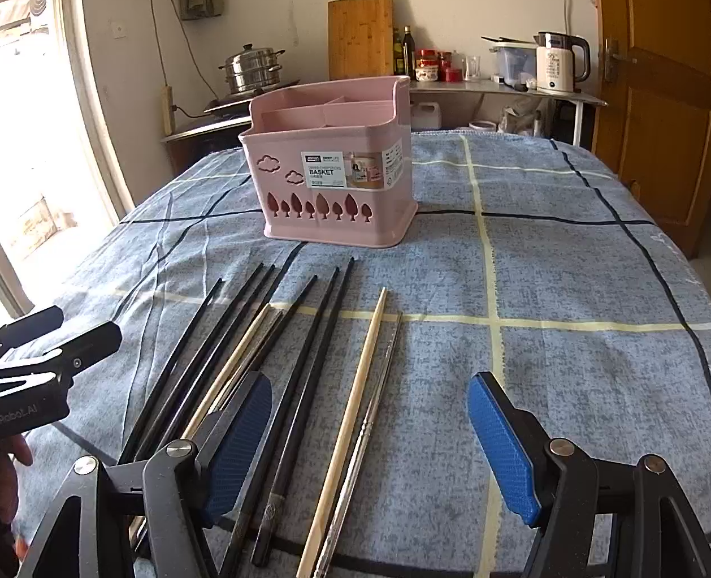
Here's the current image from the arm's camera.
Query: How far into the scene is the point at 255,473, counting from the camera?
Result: It's 15.5 centimeters away.
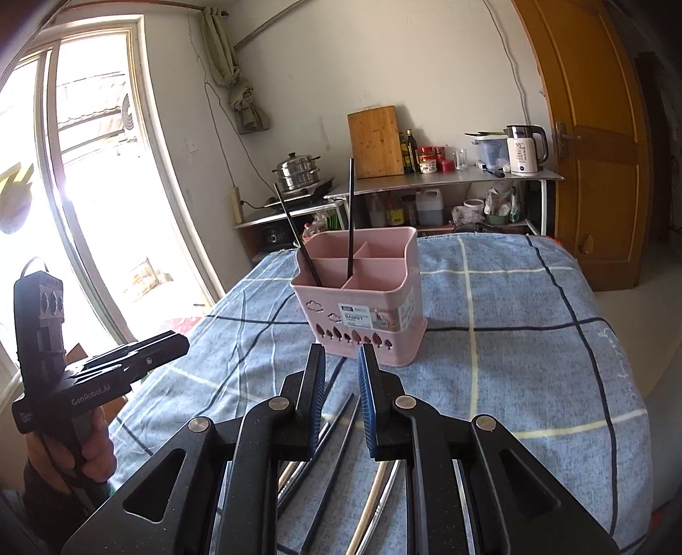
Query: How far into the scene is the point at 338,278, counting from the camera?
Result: It's 33.4 centimeters away.
